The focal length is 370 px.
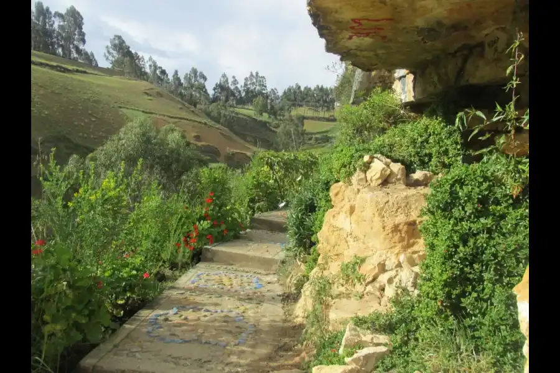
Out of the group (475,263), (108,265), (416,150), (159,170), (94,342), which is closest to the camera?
(475,263)

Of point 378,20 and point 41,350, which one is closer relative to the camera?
point 41,350

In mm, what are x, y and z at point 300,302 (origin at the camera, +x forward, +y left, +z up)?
(4270, -236, -1352)

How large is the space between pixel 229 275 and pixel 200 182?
3211 mm

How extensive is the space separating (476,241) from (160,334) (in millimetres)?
2851

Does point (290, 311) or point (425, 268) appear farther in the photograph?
point (290, 311)

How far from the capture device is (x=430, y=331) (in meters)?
2.46

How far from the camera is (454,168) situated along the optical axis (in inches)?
106

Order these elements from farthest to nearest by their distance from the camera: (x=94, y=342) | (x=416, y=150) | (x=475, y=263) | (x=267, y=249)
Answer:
(x=267, y=249) → (x=416, y=150) → (x=94, y=342) → (x=475, y=263)

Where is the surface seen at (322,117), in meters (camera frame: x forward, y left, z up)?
(66.12, -7.58, 12.51)

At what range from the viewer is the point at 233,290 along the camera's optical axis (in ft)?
16.0

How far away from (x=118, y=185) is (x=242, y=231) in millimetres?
2778

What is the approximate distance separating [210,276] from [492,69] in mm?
4551

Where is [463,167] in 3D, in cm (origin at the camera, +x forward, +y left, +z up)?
(259, -130, 13)

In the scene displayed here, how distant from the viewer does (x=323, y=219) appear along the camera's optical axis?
5086 millimetres

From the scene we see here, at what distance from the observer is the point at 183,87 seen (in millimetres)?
77000

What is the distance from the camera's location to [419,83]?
542 cm

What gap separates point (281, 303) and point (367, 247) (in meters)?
1.47

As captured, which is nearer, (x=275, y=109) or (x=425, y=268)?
(x=425, y=268)

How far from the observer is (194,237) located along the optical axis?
6309mm

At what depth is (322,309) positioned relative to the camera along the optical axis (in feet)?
11.3

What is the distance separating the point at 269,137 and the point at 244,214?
50.4 metres

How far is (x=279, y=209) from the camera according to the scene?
35.4 feet
